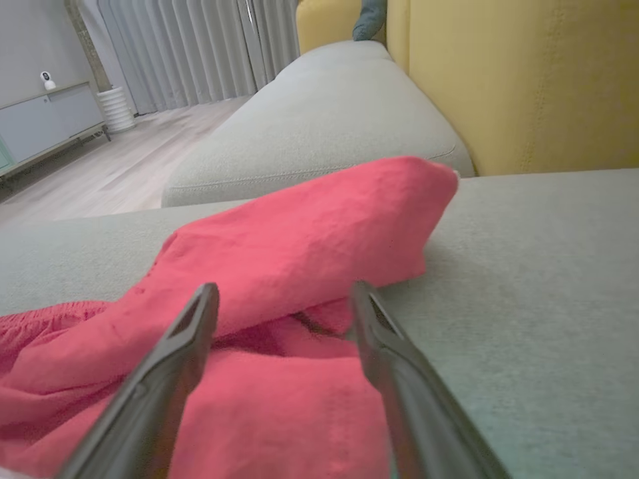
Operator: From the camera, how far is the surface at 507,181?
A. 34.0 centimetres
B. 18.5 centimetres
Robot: A
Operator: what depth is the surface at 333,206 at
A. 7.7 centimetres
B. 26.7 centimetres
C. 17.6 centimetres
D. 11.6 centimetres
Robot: C
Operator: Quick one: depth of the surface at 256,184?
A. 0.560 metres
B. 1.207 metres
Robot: A
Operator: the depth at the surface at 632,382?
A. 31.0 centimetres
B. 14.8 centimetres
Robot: B
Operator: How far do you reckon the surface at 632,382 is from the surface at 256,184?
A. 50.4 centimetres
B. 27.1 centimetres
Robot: A
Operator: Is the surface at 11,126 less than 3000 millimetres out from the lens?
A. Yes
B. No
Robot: A
